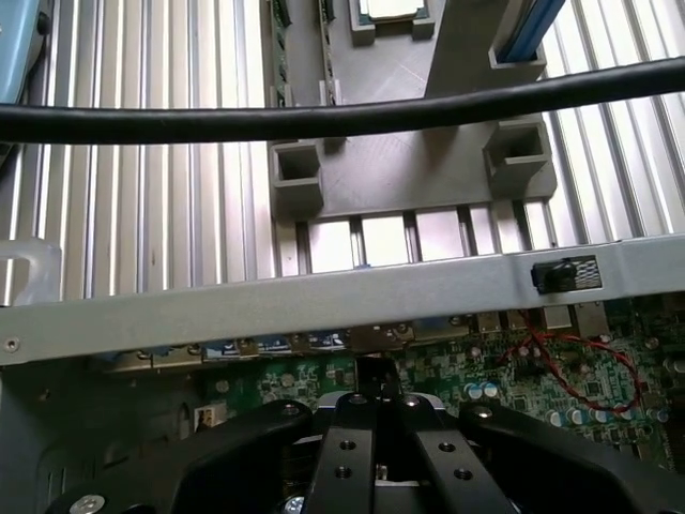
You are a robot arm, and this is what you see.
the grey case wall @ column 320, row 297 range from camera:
122 mm
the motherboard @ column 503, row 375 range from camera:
260 mm
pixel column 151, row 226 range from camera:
310 mm
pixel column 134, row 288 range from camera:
298 mm
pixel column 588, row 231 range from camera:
299 mm
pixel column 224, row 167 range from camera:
321 mm
